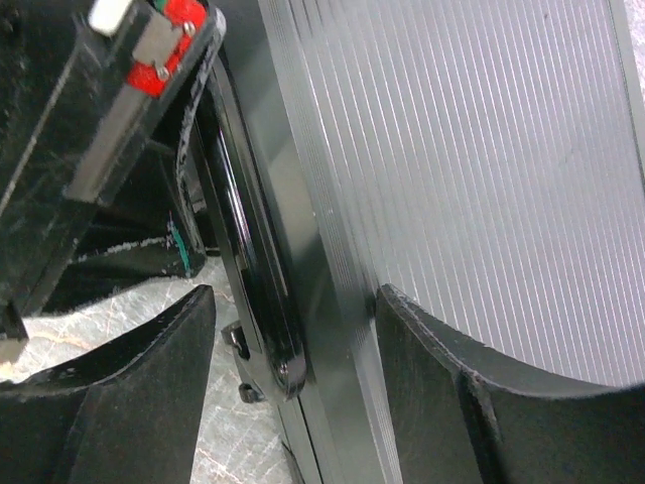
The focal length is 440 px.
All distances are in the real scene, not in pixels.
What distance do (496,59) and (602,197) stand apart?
8.3 centimetres

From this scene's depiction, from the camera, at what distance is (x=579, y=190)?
0.654 feet

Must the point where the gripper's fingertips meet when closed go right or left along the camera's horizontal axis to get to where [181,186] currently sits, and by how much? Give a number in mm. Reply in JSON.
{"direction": "left", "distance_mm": 34}

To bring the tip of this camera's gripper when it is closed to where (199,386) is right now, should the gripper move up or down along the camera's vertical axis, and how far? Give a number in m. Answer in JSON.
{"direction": "down", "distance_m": 0.023}

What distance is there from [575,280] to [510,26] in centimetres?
11.2

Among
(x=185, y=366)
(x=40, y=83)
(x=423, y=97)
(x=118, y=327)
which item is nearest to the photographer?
(x=40, y=83)

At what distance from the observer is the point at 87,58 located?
7.2 cm

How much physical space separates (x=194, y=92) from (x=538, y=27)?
0.159 metres

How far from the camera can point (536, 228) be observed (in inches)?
7.40

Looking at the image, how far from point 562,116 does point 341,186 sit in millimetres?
115

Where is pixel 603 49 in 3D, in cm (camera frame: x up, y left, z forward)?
(8.9, -12.9, 20.7)

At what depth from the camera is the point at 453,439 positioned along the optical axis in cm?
7.6

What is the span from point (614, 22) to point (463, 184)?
121mm

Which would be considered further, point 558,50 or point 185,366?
point 558,50

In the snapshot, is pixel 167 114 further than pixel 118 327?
No

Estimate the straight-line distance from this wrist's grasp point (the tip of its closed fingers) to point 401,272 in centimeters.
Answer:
4.0

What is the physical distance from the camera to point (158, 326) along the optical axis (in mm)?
102

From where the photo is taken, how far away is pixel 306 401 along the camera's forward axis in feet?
0.545

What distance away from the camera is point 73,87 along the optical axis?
0.241 ft

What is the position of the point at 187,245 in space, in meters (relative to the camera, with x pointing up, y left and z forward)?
(-0.001, 0.053, 0.169)

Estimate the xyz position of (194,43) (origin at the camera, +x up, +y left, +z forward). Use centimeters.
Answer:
(3.9, 2.5, 8.4)

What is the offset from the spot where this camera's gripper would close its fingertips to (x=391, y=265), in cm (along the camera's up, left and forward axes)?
(0.9, -3.4, 0.8)

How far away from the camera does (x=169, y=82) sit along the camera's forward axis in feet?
0.282

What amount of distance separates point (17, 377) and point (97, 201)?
146 mm

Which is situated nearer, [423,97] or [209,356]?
[209,356]

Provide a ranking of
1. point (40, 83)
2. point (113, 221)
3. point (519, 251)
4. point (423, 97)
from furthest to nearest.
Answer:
point (519, 251) > point (423, 97) > point (113, 221) > point (40, 83)

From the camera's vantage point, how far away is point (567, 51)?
196 mm
